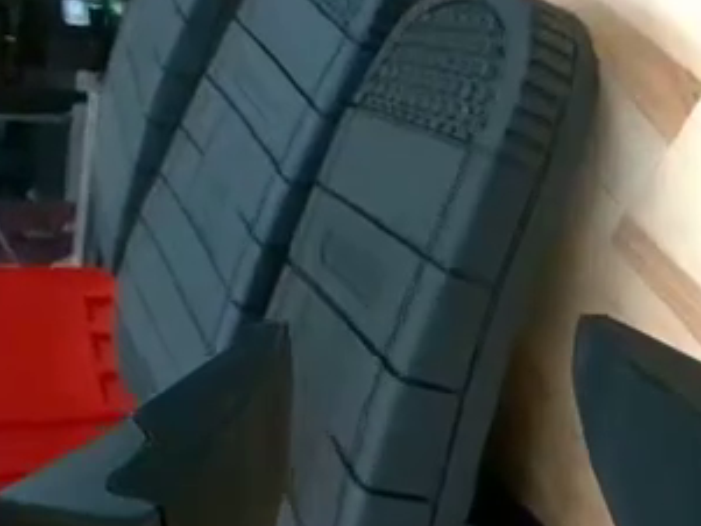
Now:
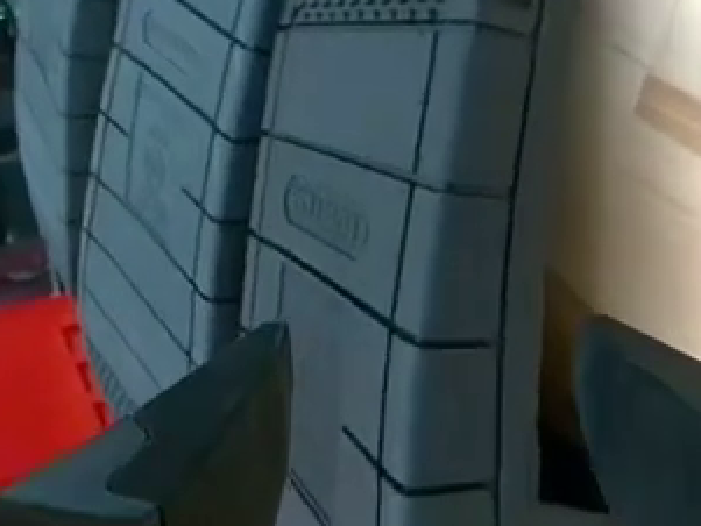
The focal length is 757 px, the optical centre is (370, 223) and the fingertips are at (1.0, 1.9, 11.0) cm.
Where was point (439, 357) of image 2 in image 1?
[415, 393]
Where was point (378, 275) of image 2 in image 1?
[382, 321]
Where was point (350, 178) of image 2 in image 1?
[378, 240]
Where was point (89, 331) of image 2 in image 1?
[122, 308]
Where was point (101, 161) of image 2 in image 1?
[171, 167]
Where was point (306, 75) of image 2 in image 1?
[360, 149]
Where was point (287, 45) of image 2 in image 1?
[351, 121]
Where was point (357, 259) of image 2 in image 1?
[369, 305]
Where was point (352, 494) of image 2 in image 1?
[323, 485]
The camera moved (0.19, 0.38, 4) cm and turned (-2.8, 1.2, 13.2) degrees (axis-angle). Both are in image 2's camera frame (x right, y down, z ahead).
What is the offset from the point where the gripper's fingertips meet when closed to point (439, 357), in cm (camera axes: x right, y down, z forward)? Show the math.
Match in image 1: (415, 393)
Lens distortion: small
Corrected for the turn = (415, 393) rotated by (2.8, -1.2, -13.2) degrees = (432, 342)
Disparity in y = 342 - 357 = -15 px
Pixels from centre = 342 - 223 = 119 px
Depth = (focal length × move down - pixels from centre × move ahead) / disparity = (757 × 0.38 - 119 × 4) / (-15) = (287.66 - 476) / (-15) = -188.34 / (-15) = 12.6 cm
Right of the camera = (x - centre x) × depth / focal length = (439 - 370) × 12.6 / 757 = 1.1 cm
Down from the camera = (y - centre y) × depth / focal length = (357 - 223) × 12.6 / 757 = 2.2 cm
From the fingertips = (right, down, depth) - fingertips = (1.1, 2.2, 12.6) - (1.0, 1.9, 11.0) = (0.1, 0.3, 1.6) cm
Between the fingers? maybe
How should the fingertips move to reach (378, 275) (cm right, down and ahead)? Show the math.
Match in image 1: (382, 321)
Lens distortion: small
Corrected for the turn = (382, 321) rotated by (2.8, -1.2, -13.2) degrees = (384, 280)
Disparity in x = 384 - 378 = 6 px, too small to triangulate
Depth by eye ≈ 13.3 cm
Right of the camera = (x - centre x) × depth / focal length = (378 - 370) × 13.3 / 757 = 0.1 cm
Down from the camera = (y - centre y) × depth / focal length = (275 - 223) × 13.3 / 757 = 0.9 cm
From the fingertips = (right, down, depth) - fingertips = (0.1, 0.9, 13.3) - (1.0, 1.9, 11.0) = (-0.9, -1.0, 2.3) cm
Between the fingers? no
